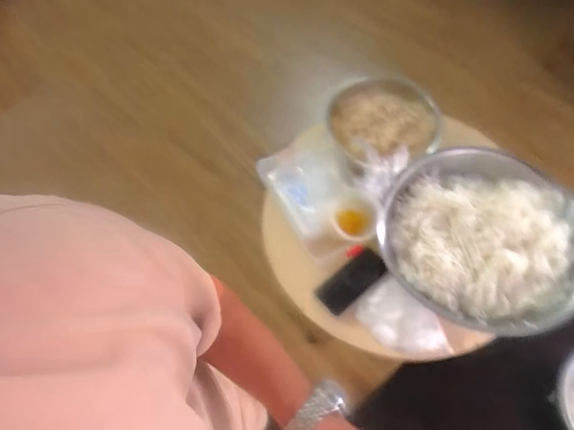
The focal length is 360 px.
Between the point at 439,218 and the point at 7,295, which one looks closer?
the point at 7,295

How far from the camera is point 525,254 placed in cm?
58.4

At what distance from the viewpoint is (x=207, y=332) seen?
0.339 m

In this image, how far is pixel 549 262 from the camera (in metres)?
0.576

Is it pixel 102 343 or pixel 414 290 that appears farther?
pixel 414 290

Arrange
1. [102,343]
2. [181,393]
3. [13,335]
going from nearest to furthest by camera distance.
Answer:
[13,335] → [102,343] → [181,393]

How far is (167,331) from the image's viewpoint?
24.6cm

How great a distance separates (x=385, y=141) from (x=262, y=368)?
0.474 m

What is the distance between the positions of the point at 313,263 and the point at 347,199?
6.17 inches

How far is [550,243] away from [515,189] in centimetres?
10.7

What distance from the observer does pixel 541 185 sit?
1.905 ft

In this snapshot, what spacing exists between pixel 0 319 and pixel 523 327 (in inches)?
24.55

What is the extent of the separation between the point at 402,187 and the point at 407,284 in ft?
0.564

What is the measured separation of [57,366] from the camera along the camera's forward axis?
17.6 cm

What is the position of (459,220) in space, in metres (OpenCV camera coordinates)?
(0.307, 0.010, 0.618)

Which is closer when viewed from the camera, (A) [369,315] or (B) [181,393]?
(B) [181,393]

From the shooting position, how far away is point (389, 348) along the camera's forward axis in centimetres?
61.2

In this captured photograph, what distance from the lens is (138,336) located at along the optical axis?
219mm

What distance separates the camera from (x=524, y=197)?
0.592 m

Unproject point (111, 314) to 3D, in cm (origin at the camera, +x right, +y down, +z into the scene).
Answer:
(-9.5, 5.4, 20.5)

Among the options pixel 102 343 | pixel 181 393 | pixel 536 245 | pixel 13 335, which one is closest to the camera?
pixel 13 335

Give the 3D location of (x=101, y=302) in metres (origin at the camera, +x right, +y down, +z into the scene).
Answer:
(-0.098, 0.047, 0.200)

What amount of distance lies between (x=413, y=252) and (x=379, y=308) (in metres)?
0.118
